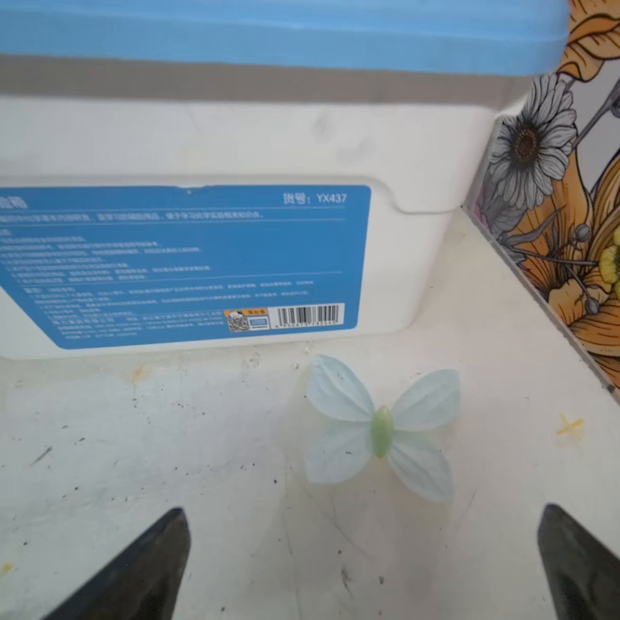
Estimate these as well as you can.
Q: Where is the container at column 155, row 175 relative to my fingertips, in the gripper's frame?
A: Left by 8.3 cm, up by 7.5 cm, forward by 8.4 cm
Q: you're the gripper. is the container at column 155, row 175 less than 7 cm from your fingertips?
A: No
